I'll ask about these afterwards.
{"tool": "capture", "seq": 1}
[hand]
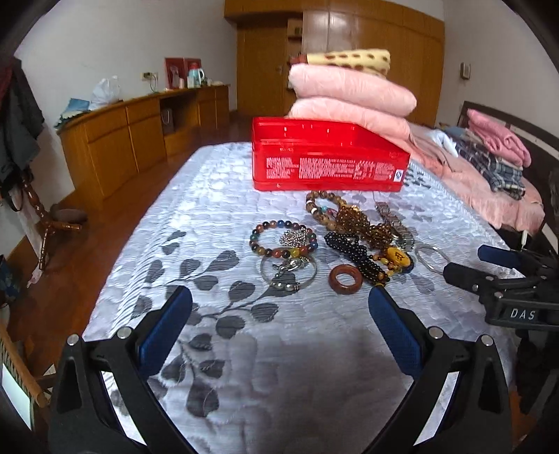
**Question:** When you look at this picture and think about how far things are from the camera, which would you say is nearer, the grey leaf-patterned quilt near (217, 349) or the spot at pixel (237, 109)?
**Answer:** The grey leaf-patterned quilt near (217, 349)

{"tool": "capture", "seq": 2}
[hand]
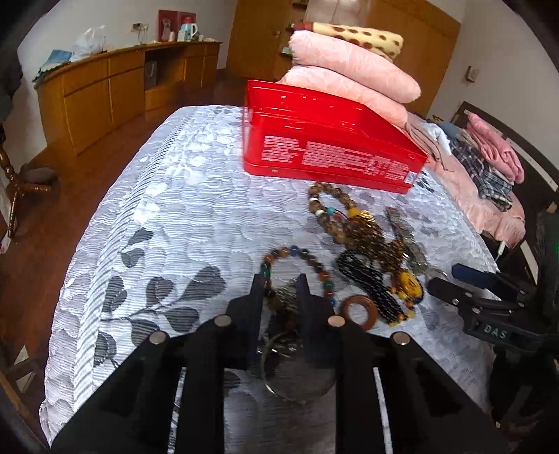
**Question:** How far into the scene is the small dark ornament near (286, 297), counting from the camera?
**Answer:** 132 millimetres

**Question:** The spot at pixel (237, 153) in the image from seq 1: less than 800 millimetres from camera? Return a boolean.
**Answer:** True

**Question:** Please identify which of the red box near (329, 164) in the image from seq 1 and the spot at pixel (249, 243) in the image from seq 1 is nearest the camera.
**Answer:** The spot at pixel (249, 243) in the image from seq 1

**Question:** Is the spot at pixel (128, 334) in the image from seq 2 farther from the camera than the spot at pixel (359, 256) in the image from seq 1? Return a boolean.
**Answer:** False

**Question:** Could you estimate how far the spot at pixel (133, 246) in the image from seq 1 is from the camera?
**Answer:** 192 millimetres

